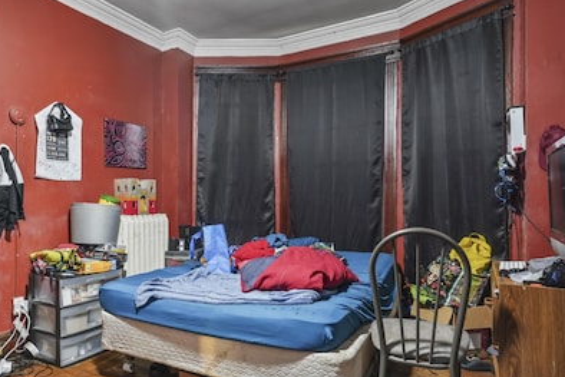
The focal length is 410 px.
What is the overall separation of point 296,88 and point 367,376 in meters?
3.15

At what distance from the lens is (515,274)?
7.10 feet

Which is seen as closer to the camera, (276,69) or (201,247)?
(201,247)

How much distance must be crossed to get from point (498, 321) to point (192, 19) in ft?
11.9

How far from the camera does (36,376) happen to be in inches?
94.2

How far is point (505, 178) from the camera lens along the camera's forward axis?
320cm

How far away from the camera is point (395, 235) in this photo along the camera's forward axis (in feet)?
6.07

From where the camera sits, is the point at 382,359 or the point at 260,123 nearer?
the point at 382,359

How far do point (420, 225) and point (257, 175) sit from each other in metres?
1.73

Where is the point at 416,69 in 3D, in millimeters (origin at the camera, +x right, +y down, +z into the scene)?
(1185, -1079, 4045)

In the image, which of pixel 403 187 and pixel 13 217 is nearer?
pixel 13 217

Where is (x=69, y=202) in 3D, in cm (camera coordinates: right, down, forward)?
(-177, 12, 316)

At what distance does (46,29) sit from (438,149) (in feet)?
11.1

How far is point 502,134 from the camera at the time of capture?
3.44m

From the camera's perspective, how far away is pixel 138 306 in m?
2.20

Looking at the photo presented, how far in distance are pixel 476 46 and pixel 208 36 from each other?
2.58 metres

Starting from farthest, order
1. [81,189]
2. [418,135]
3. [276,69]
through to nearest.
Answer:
[276,69], [418,135], [81,189]

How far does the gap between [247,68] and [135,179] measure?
185 cm

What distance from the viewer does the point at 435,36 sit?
3918 mm

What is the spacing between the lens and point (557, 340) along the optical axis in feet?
5.94

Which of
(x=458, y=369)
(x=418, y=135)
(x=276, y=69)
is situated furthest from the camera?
(x=276, y=69)

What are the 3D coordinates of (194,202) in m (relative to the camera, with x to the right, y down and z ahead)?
(-1.00, 0.16, 4.47)

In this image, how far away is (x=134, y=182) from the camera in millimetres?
3745
